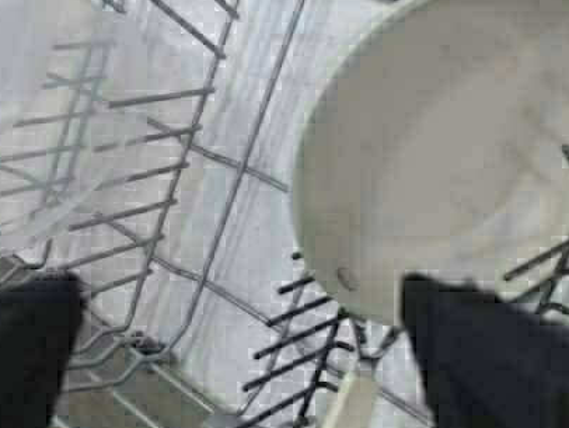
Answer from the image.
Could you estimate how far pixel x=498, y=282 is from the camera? 43.8 cm.
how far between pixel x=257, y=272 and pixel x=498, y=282 15.6 cm.
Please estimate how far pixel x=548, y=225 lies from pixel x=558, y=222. 0.5 cm.
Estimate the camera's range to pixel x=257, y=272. 54.2 cm.
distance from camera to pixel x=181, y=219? 58.2 cm.
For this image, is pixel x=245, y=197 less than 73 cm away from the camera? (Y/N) Y.
